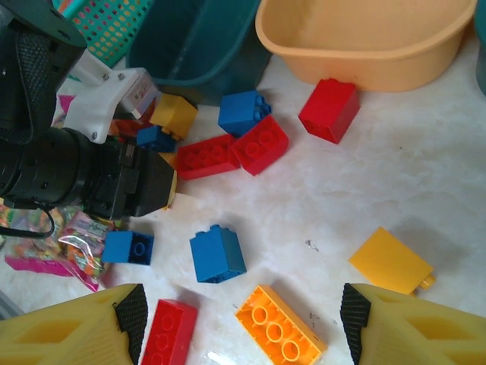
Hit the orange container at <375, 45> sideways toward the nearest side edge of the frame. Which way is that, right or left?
right
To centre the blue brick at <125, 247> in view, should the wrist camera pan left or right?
left
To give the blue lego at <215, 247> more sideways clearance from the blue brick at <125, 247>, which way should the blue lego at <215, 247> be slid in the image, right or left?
right
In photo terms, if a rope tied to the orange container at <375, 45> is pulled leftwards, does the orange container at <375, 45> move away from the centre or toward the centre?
toward the centre
